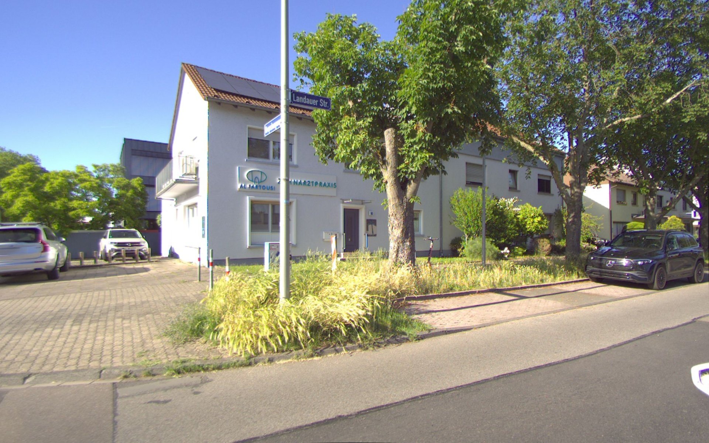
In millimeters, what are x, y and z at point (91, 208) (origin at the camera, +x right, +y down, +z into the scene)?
(-16959, -940, 23153)

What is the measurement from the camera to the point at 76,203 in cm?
2273

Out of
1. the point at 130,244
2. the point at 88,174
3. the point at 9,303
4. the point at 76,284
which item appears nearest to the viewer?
the point at 9,303

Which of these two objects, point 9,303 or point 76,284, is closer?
point 9,303

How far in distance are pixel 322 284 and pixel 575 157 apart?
1159 cm

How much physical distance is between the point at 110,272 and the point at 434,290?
10838mm

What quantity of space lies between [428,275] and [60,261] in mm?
14063

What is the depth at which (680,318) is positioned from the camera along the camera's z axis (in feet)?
21.1

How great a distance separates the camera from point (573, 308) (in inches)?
289

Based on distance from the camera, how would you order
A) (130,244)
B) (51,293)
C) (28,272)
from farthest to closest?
(130,244) > (28,272) > (51,293)

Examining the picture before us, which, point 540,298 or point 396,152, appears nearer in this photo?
point 540,298

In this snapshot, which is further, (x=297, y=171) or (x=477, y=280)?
(x=297, y=171)

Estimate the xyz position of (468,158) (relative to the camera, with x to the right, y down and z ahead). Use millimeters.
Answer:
(6906, -3889, 22495)

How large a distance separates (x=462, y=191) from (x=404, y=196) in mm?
12469

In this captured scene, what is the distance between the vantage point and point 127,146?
31575 millimetres

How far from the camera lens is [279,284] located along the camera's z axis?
5.31 meters

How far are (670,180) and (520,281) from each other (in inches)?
680

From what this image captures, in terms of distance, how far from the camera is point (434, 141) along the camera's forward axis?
870cm

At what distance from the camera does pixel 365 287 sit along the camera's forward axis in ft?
21.0

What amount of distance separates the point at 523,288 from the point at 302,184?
976 cm

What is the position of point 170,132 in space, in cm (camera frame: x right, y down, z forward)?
(-1033, -485, 2010)

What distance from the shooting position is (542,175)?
2763cm

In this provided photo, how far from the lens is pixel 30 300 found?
7786mm
